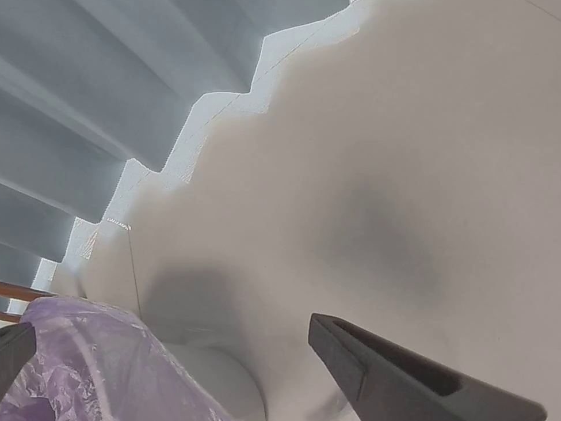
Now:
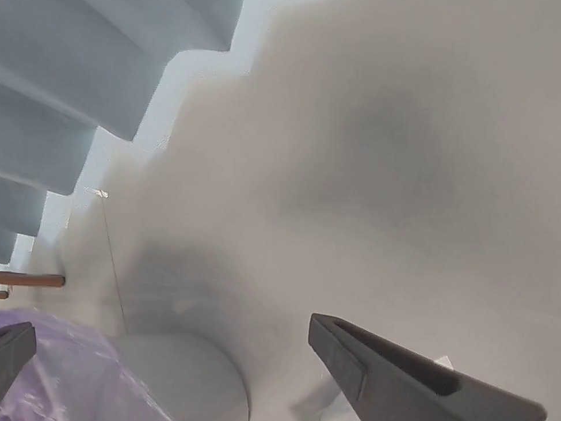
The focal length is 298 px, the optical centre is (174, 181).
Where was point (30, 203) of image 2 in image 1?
[58, 228]
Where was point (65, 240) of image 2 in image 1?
[88, 268]
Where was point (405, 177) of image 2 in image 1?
[406, 194]
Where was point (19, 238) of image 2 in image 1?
[43, 263]
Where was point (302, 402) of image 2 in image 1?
[318, 411]
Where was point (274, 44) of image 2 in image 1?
[288, 85]
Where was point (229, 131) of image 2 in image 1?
[249, 162]
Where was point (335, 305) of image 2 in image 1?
[347, 314]
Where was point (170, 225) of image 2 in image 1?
[193, 248]
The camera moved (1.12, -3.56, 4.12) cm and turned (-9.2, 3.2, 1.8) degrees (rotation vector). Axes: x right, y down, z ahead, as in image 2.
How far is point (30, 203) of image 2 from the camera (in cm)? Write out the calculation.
Match in image 1: (58, 228)
Lens distortion: too large to triangulate
Depth by eye ≈ 62.1 cm
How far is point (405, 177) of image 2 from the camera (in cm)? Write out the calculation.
Match in image 1: (406, 194)
Lens distortion: too large to triangulate
Depth by eye ≈ 25.4 cm
